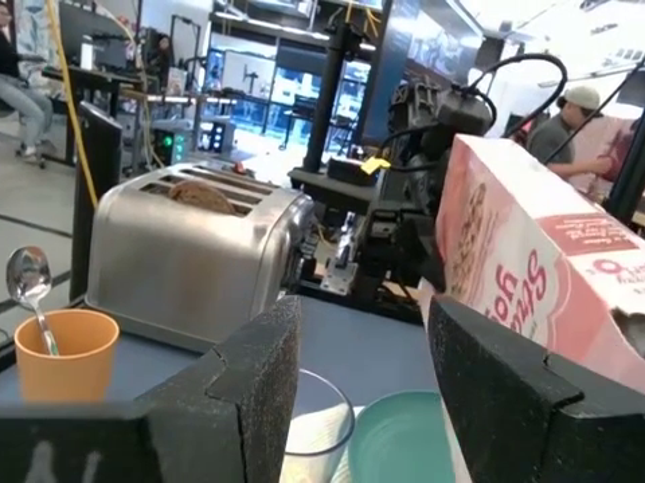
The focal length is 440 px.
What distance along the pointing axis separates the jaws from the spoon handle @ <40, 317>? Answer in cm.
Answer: 24.8 centimeters.
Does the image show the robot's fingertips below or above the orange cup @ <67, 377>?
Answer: In the image, the robot's fingertips are above the orange cup @ <67, 377>.
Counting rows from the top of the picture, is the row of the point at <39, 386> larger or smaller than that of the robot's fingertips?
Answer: The row number is larger for the point at <39, 386>.
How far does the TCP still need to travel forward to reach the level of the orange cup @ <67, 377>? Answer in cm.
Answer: Approx. 20.3 centimeters.
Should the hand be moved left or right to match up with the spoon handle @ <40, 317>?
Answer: Hmm, left.
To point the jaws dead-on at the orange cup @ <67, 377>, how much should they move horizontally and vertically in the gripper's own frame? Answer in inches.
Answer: It's 9.0 inches left and 6.7 inches down in the gripper's frame.
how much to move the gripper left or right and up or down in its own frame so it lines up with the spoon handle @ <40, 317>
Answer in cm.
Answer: You'd move 27.3 centimeters left and 13.9 centimeters down.
